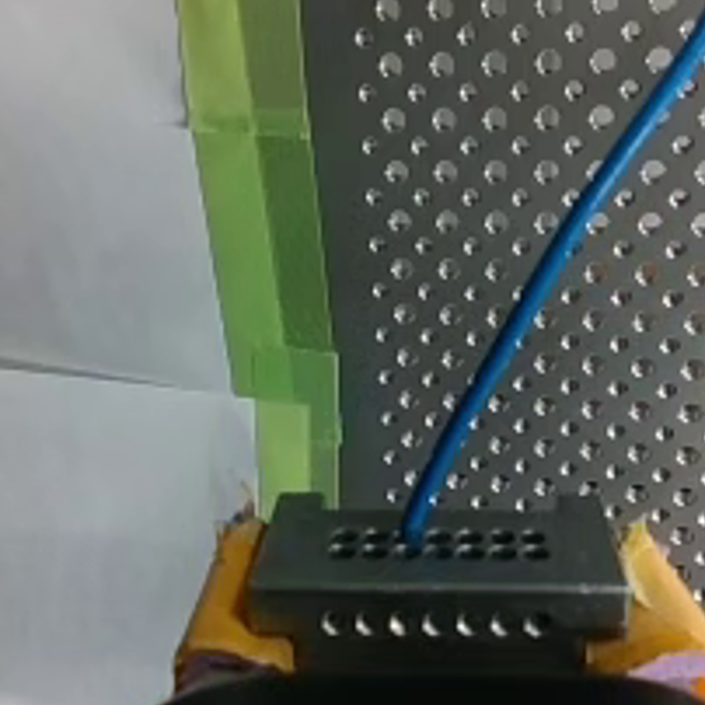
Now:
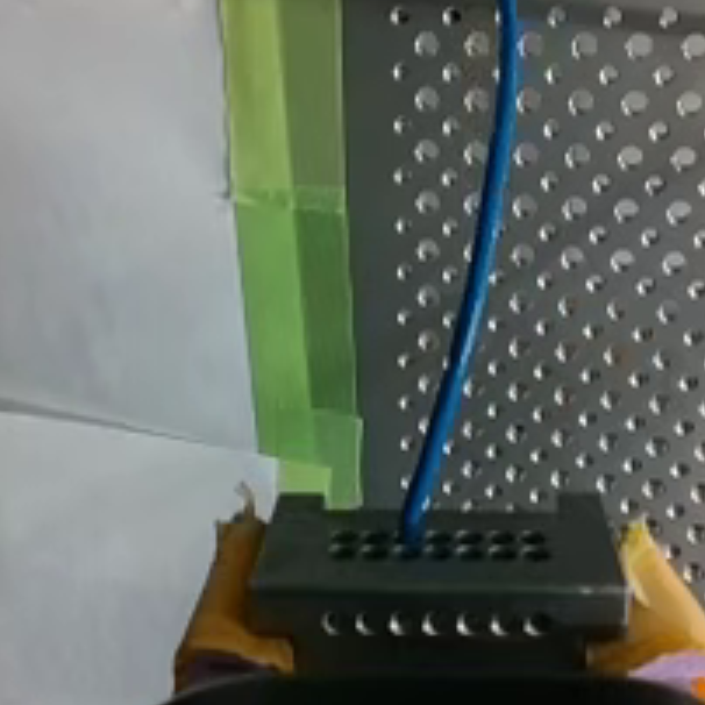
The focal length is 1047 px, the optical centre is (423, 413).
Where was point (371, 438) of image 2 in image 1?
[348, 373]
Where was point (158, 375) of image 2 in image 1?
[126, 319]
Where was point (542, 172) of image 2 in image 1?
[512, 82]
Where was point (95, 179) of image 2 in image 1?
[49, 115]
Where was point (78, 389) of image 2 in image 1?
[45, 338]
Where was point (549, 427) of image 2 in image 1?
[531, 353]
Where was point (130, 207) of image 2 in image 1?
[87, 143]
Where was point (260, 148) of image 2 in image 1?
[217, 72]
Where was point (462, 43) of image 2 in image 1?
out of view
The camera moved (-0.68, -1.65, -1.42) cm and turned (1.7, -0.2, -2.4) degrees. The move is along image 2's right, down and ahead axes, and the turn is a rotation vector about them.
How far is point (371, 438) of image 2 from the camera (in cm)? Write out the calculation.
Same point in image 1: (348, 373)
Lens distortion: small
With the camera's turn undone = (348, 373) rotated by (-1.7, 0.2, 2.4) degrees = (353, 401)
Parallax in y = 401 - 438 = -37 px
Pixels from centre = 401 - 413 = -12 px
Depth = (focal length · move down - pixels from centre · move ahead) / parallax = (1047 · (-1.65) - (-12) · (-1.42)) / (-37) = (-1727.55 - 17.04) / (-37) = -1744.59 / (-37) = 47.2 cm
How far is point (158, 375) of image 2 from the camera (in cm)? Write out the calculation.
Same point in image 1: (126, 319)
Lens distortion: small
With the camera's turn undone = (126, 319) rotated by (-1.7, 0.2, 2.4) degrees = (134, 338)
Parallax in y = 338 - 375 = -37 px
Pixels from centre = 338 - 413 = -75 px
Depth = (focal length · move down - pixels from centre · move ahead) / parallax = (1047 · (-1.65) - (-75) · (-1.42)) / (-37) = (-1727.55 - 106.5) / (-37) = -1834.05 / (-37) = 49.6 cm
